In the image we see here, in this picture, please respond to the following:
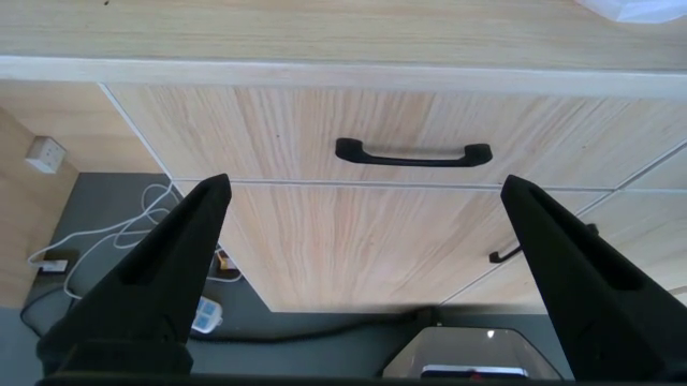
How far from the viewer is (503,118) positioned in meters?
0.27

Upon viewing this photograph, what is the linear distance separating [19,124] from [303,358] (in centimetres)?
97.2

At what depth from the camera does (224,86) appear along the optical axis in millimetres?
234

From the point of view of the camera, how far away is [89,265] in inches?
40.19

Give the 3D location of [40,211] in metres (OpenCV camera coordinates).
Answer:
(-0.867, 0.042, 1.002)

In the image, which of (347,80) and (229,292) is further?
(229,292)

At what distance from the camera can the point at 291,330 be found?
0.99 meters

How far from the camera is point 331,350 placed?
3.209ft

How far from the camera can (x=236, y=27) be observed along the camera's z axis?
0.750ft

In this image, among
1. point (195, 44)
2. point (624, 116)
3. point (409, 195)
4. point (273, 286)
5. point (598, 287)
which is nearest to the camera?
point (598, 287)

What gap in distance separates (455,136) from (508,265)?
0.40 metres

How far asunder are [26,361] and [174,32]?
1145 millimetres

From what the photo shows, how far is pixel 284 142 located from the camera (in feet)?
0.95

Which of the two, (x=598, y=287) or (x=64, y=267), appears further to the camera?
(x=64, y=267)

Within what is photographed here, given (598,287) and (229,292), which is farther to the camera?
(229,292)

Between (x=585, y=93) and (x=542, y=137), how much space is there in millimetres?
50

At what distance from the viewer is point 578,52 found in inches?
9.24

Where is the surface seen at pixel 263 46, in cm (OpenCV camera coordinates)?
(-5.2, -9.4, 22.2)

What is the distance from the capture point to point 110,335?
68mm

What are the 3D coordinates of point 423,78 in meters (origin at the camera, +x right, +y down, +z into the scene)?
(0.048, -0.075, 0.228)

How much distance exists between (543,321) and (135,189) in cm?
130.2

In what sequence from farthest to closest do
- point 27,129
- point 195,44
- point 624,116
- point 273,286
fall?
point 27,129
point 273,286
point 624,116
point 195,44

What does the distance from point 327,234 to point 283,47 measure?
0.28 m
